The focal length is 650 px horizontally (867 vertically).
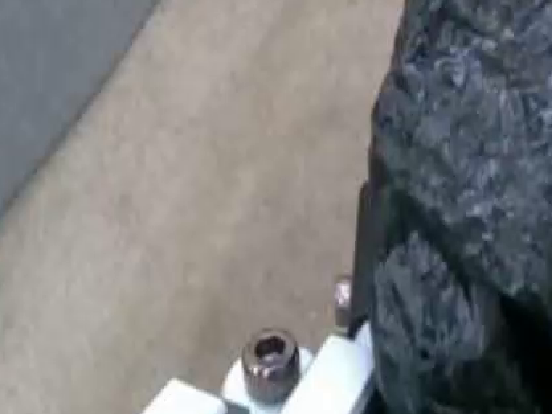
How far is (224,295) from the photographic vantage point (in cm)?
54.5

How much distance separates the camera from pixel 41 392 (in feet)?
1.798

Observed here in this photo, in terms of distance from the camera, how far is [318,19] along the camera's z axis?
0.644 meters

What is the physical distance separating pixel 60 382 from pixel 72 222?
0.110 m

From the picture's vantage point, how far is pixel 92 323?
563 mm

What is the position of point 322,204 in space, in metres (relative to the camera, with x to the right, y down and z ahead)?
(0.041, -0.002, 0.559)

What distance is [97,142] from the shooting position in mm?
637

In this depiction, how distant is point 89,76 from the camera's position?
0.644 m

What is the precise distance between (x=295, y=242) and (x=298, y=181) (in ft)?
0.149

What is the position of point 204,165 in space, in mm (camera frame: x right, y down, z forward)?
(-62, -28, 601)

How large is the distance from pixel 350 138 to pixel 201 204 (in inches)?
5.38

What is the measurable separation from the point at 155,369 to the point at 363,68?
0.270 meters

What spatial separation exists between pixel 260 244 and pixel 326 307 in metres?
0.073

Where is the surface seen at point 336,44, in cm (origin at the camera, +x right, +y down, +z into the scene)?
(6.0, -11.9, 62.6)

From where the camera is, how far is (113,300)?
1.857ft

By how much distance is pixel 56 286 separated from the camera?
584 millimetres

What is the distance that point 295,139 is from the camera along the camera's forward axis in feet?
1.941
